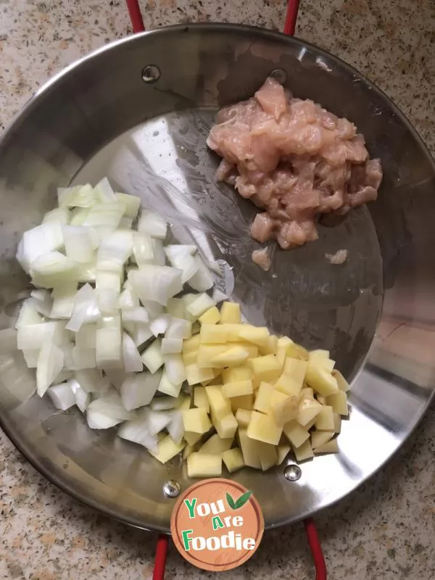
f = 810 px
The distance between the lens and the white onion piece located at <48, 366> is 19.8 inches.
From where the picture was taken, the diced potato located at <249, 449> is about 20.2 inches away.
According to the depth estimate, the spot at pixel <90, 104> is 21.0 inches from the camera.
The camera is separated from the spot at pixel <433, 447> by 21.8 inches.
